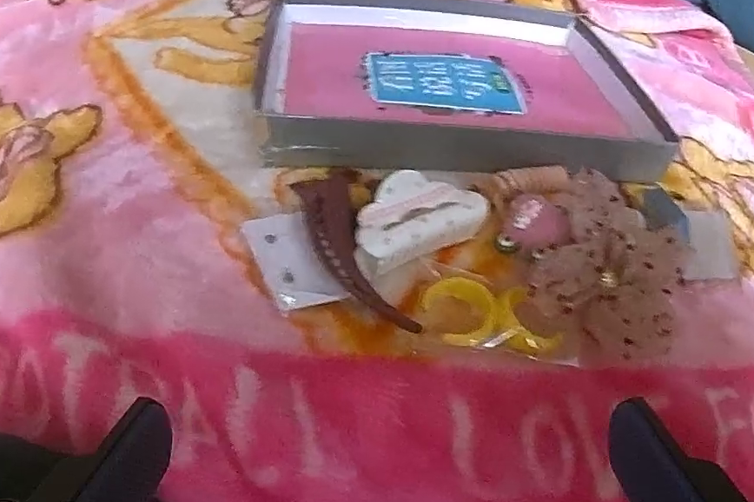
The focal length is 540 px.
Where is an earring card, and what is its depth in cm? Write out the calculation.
Position in the image: (292, 271)
Edges: (262, 279), (314, 248)
Size in pixels = √((314 − 262)² + (279 − 248)²) = 61 px
True size ≈ 3.1 cm
Depth = focal length × true size ÷ size in pixels = 540 × 3.1 ÷ 61 = 27.4 cm
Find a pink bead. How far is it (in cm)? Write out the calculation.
Position in the image: (531, 219)
Edges: (503, 223), (571, 223)
Size in pixels = 571 − 503 = 68 px
True size ≈ 3.9 cm
Depth = focal length × true size ÷ size in pixels = 540 × 3.9 ÷ 68 = 31.0 cm
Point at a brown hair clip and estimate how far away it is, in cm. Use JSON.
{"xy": [340, 245], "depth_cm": 26.2}
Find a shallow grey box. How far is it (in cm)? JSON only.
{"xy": [457, 154], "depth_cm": 33.9}
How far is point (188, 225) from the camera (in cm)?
28.3
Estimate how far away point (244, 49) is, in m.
0.43
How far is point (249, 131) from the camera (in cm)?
35.4
